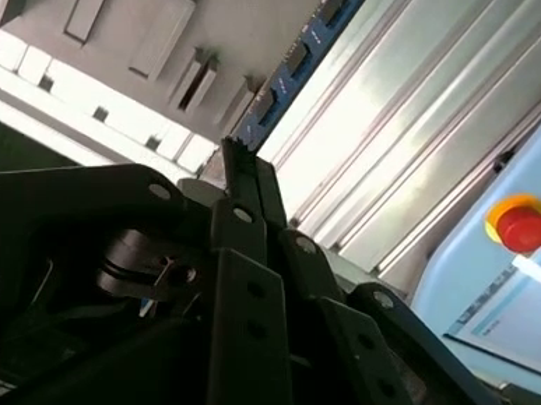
between the spot at pixel (97,271) and the spot at pixel (341,116) which is further from camera
(A) the spot at pixel (341,116) (B) the spot at pixel (97,271)
Answer: A
Depth-wise, the spot at pixel (386,390) or the spot at pixel (104,104): which comes first?
(A) the spot at pixel (104,104) (B) the spot at pixel (386,390)
Answer: B
I want to know how far the spot at pixel (154,309) is from the camera.
(A) 108mm (B) 262mm (C) 69mm (D) 168mm
Answer: A
